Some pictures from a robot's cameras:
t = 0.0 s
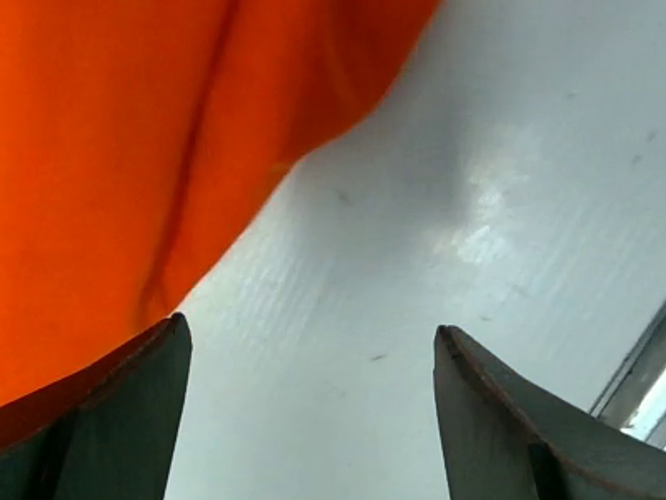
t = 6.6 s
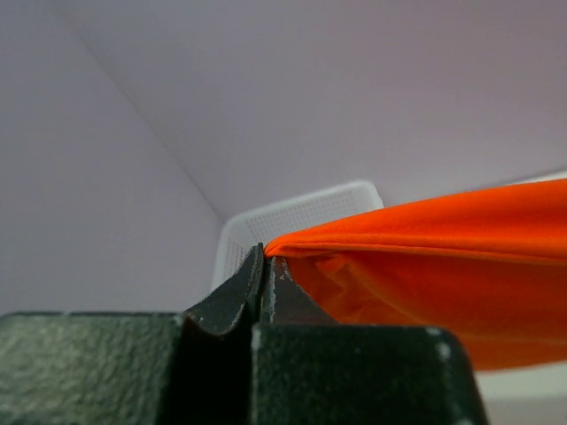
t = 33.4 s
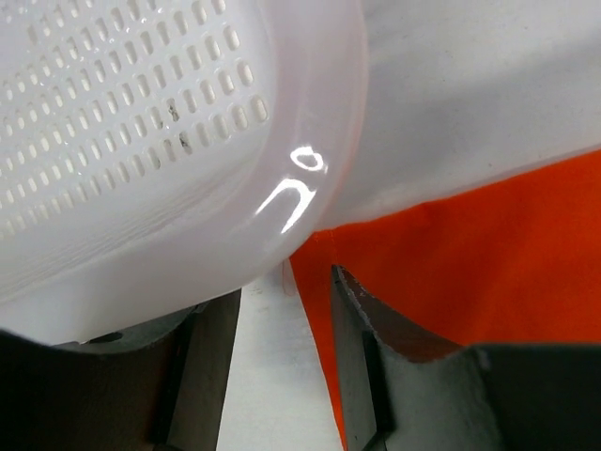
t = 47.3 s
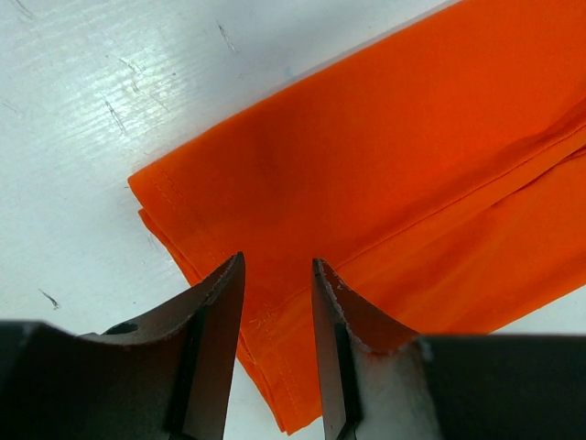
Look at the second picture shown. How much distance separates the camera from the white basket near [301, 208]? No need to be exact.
I'd say 753 mm.
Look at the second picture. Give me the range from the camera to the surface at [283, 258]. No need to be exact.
Close to 130 mm.
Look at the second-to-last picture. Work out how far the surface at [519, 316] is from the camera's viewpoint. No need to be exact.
The depth is 146 mm.
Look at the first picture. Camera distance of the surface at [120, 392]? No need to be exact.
About 103 mm.
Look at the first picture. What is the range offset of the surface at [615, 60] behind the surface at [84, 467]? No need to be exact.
Around 95 mm, I think.
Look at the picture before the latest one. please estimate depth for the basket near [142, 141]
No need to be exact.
The camera is 179 mm from the basket near [142, 141].
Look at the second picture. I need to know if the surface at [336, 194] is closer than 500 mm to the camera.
Nope.
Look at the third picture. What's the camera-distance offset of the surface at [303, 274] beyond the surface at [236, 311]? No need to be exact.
That's about 29 mm.
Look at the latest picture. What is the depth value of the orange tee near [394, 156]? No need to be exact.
It's 196 mm away.
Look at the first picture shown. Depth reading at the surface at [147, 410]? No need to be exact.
Around 118 mm.
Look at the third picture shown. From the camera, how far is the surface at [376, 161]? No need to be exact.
I'd say 151 mm.
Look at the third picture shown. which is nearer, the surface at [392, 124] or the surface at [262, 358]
Pretty sure it's the surface at [392, 124].
